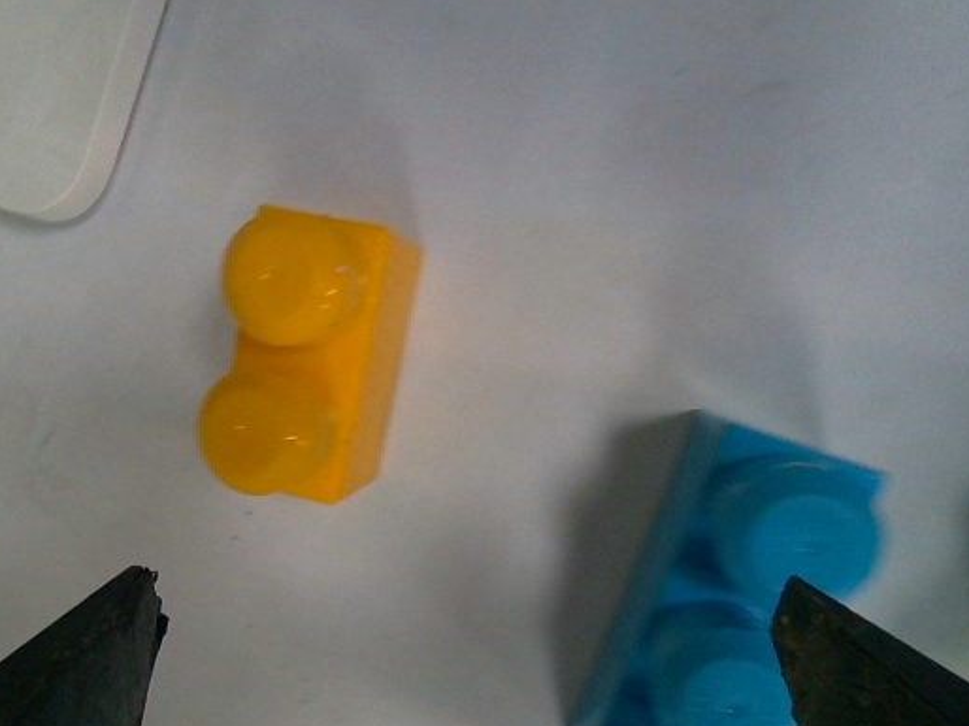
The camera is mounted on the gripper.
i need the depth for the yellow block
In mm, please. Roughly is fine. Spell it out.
One hundred sixty-four millimetres
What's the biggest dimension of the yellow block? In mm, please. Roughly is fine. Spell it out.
Sixty-four millimetres
